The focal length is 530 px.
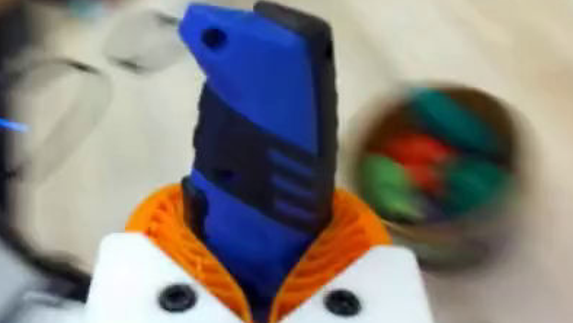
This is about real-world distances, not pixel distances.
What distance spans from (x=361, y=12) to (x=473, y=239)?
330mm

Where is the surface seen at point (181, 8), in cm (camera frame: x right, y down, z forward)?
(-15.5, -22.6, 76.8)

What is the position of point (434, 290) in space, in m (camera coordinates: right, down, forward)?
(0.126, 0.111, 0.469)

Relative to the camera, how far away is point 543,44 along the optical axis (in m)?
0.556

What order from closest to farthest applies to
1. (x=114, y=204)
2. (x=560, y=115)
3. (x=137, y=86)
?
1. (x=560, y=115)
2. (x=114, y=204)
3. (x=137, y=86)

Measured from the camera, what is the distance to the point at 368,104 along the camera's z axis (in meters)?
0.587

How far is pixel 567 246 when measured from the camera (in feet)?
1.494

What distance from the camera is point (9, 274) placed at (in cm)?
35.1

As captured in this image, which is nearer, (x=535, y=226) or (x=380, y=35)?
(x=535, y=226)

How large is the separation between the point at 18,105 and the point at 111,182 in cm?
26.0

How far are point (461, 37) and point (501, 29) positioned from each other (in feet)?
0.128

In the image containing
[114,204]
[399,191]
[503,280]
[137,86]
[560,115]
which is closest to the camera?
[399,191]

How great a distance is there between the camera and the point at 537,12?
0.577 metres

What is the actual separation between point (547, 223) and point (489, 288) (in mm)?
76

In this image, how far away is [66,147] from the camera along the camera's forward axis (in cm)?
69.8

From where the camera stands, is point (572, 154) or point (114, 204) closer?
point (572, 154)

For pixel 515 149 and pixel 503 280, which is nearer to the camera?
pixel 515 149

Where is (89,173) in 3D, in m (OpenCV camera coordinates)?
(-0.251, 0.016, 0.660)

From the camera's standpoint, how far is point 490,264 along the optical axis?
46.6cm

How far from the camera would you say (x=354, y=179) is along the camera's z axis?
0.449 m

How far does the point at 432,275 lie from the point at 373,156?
0.118 metres

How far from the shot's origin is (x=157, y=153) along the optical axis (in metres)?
0.642

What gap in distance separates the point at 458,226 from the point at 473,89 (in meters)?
0.111
